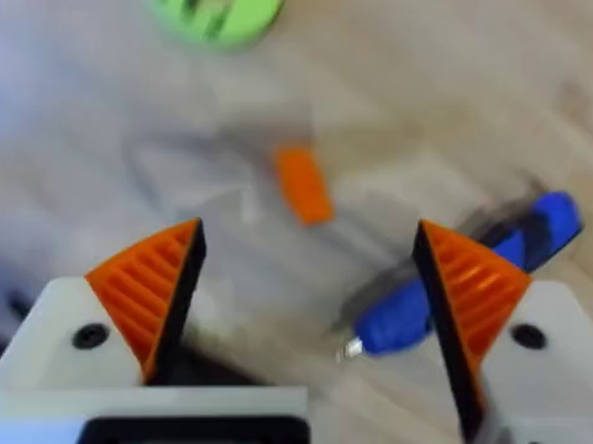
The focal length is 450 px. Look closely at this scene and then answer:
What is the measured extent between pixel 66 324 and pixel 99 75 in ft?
0.770

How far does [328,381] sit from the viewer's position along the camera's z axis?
15.53 inches

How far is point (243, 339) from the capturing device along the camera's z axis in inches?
14.62

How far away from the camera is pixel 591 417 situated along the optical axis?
95mm

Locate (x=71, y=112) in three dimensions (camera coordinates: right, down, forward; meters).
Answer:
(-0.154, -0.075, 0.310)

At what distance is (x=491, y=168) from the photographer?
0.368m

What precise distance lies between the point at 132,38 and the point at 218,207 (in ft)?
0.425

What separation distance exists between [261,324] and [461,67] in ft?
0.847

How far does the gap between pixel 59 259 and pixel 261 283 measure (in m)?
0.148

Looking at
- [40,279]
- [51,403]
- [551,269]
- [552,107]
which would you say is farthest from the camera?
[551,269]

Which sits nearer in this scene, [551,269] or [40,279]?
[40,279]

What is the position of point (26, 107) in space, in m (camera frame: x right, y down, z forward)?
(-0.181, -0.077, 0.305)

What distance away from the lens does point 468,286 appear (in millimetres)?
142

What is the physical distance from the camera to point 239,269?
355mm

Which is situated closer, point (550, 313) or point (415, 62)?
point (550, 313)

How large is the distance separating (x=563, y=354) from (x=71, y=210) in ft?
1.030

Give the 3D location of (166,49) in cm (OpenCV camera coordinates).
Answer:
(-9.0, -11.9, 31.1)

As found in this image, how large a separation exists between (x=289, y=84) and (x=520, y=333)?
0.255 metres

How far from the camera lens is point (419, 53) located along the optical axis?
0.339 meters

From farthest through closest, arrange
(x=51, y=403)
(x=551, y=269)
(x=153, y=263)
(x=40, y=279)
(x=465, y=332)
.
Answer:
(x=551, y=269) → (x=40, y=279) → (x=153, y=263) → (x=465, y=332) → (x=51, y=403)

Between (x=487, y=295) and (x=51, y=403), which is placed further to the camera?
(x=487, y=295)

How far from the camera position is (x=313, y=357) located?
386 millimetres

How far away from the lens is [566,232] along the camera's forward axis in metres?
0.352
